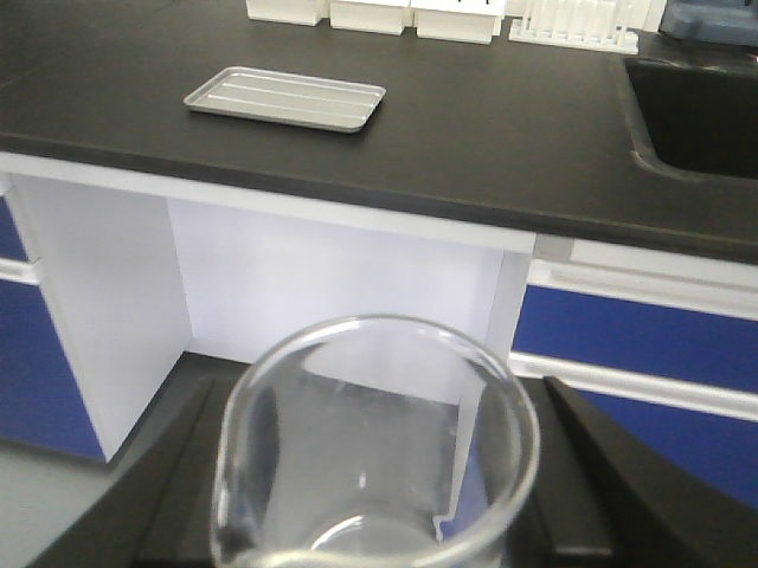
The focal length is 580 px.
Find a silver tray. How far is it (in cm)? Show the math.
Location: (245, 94)
Edges: (201, 86), (372, 110)
Size in pixels = sqrt((372 - 201)**2 + (110 - 86)**2) = 173 px
Actual size ~ 24.0 cm
Depth = focal length * actual size / size in pixels = 580 * 24.0 / 173 = 80.5 cm
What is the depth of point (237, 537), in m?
0.088
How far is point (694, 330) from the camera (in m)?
0.661
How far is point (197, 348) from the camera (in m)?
1.420
